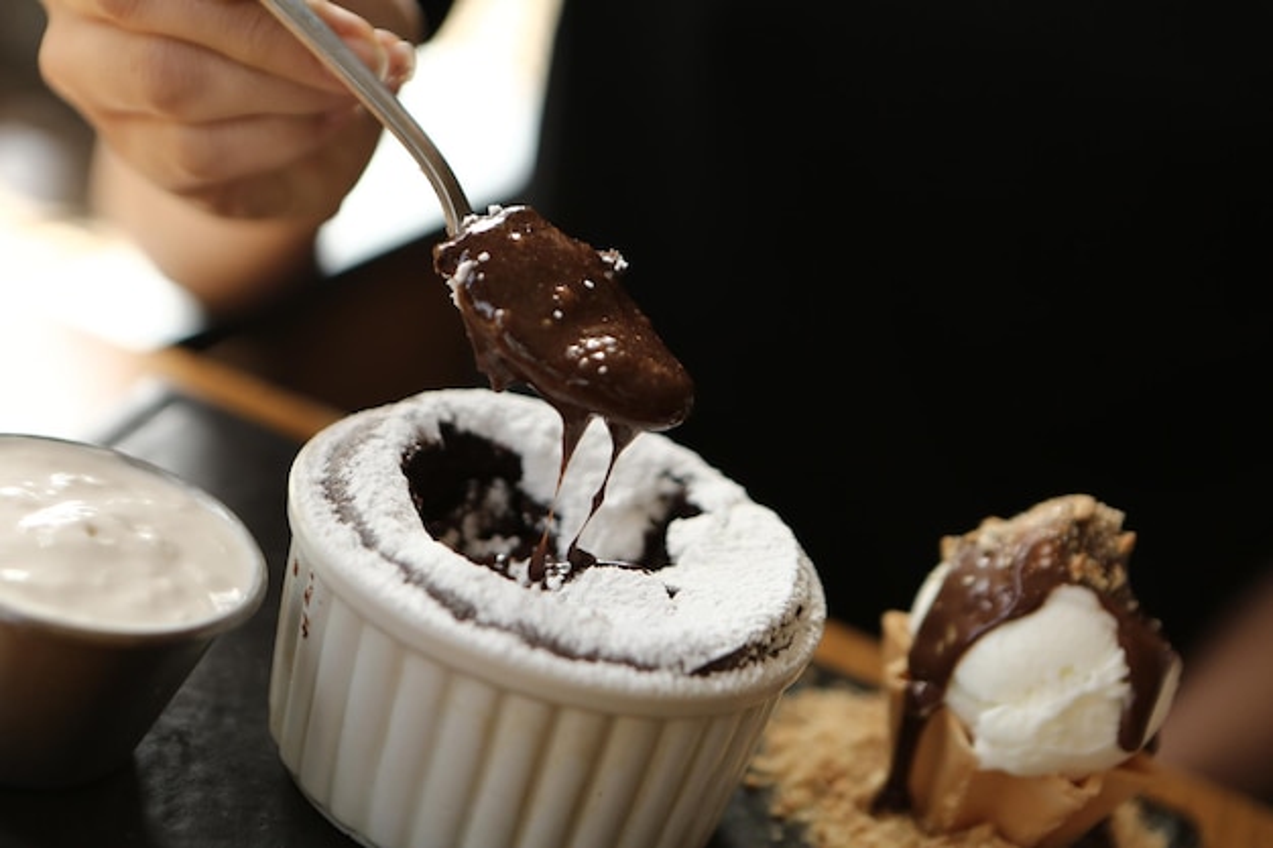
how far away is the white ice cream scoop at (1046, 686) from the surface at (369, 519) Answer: 11.9 centimetres
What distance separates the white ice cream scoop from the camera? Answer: 35.6 centimetres
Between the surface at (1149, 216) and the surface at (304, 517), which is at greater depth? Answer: The surface at (1149, 216)
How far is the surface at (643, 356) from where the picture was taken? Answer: 32.9 centimetres
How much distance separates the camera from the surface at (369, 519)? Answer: 32.7 centimetres
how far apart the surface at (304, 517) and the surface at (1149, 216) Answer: 23.5 centimetres
